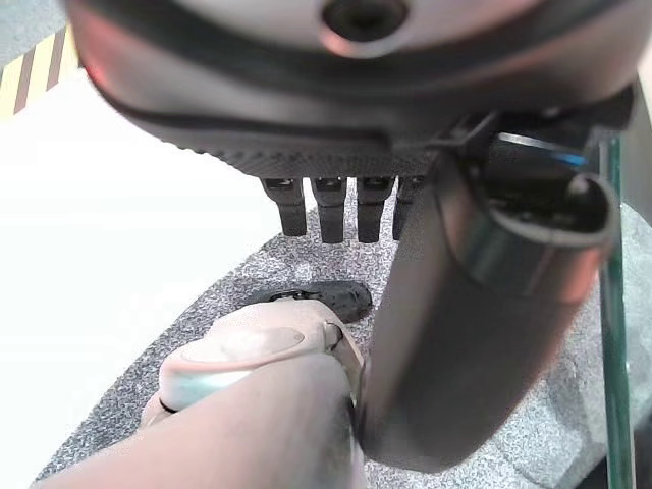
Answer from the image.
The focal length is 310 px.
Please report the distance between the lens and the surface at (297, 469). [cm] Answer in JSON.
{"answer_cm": 8.6}
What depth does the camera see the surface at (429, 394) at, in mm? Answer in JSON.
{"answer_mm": 73}
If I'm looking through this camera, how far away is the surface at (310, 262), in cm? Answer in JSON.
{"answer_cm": 46.9}
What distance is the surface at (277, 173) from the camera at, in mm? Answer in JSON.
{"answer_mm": 88}
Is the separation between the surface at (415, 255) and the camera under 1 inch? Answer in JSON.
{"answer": false}
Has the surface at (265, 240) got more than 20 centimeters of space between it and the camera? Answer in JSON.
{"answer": true}
